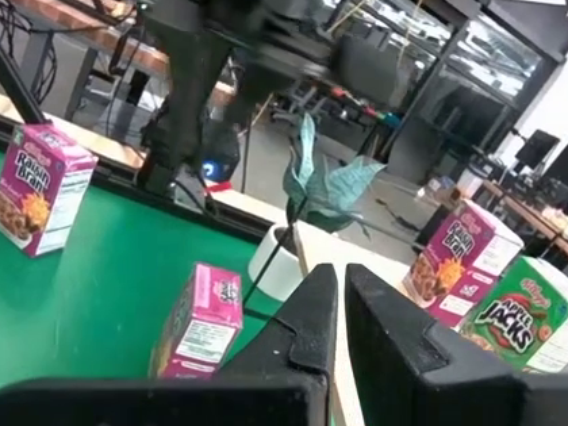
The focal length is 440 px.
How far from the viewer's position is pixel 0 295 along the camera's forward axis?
1.386ft

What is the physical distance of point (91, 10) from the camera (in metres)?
1.68

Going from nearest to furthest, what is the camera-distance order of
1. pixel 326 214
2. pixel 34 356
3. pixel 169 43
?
pixel 169 43 → pixel 34 356 → pixel 326 214

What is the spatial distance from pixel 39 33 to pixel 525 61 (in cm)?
493.7

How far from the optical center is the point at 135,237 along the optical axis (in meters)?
0.60

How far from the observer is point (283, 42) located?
22.8 centimetres

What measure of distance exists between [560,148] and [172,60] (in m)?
4.72

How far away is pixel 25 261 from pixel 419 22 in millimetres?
4949

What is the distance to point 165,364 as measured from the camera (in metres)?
0.37

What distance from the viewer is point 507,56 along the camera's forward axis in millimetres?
4793

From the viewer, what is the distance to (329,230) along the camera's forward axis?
22.79 inches

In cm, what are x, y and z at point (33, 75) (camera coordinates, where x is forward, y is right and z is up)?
(169.9, -93.6, 51.6)

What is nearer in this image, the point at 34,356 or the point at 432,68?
the point at 34,356

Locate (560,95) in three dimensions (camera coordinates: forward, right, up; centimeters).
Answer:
(484.7, 315.5, 134.2)

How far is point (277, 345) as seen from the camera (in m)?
0.07

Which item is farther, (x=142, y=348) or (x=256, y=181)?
(x=256, y=181)

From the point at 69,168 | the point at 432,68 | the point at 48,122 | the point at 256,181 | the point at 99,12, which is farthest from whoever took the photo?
the point at 432,68

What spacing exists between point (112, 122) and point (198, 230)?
6.134 ft

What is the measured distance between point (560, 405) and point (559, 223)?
407.9cm

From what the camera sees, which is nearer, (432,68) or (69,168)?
(69,168)

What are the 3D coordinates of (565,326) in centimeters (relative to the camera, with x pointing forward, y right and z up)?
(32.5, 21.6, -8.7)

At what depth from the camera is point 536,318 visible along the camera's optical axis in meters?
0.35

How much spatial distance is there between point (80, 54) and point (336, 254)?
6.580 ft
